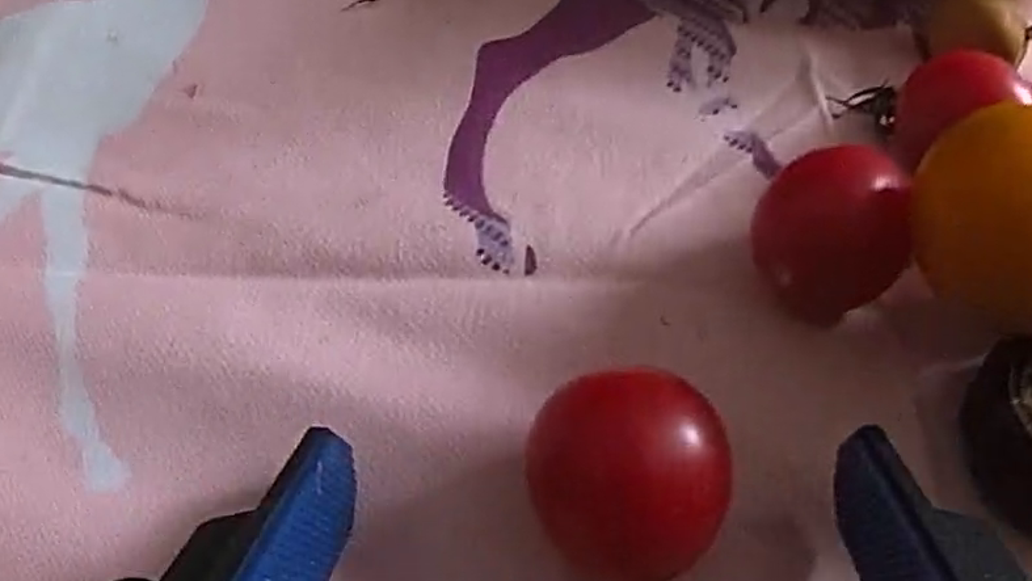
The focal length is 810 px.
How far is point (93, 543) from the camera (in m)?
0.11
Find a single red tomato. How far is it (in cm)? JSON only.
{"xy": [627, 472], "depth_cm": 10.1}
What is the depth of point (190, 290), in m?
0.14
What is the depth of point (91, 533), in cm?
10.8
